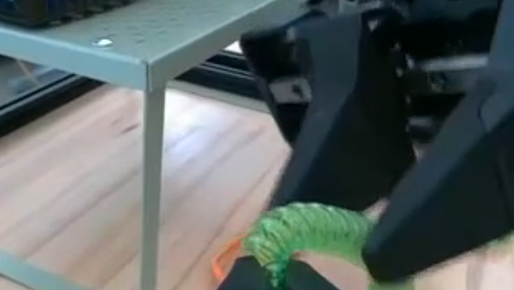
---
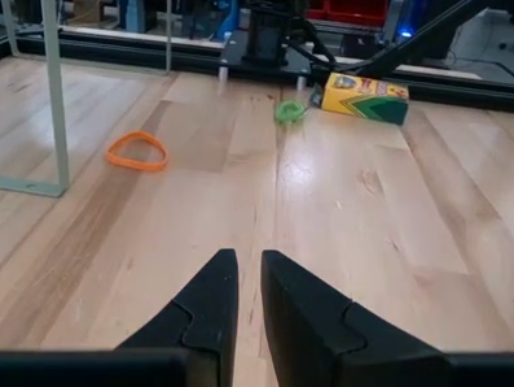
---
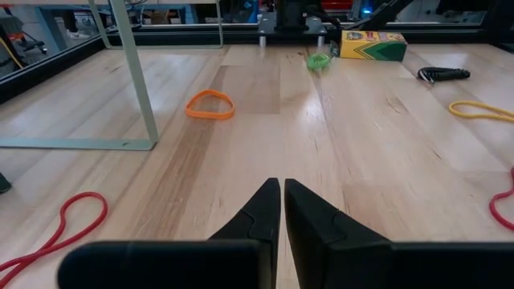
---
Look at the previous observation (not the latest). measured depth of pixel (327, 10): 360.4 centimeters
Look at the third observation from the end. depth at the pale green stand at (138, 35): 23.9 centimeters
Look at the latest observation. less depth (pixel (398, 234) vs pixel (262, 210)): pixel (262, 210)
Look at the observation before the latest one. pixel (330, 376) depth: 6.1 centimeters
